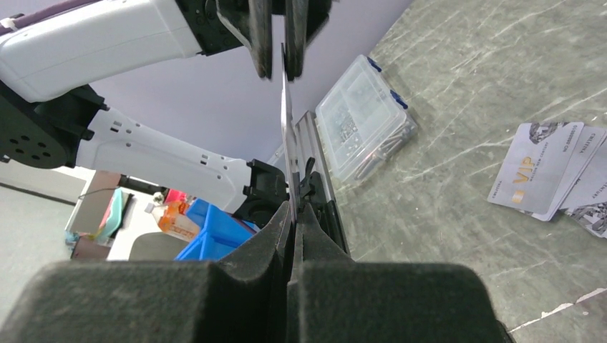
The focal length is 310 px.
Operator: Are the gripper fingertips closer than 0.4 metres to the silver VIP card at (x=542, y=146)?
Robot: Yes
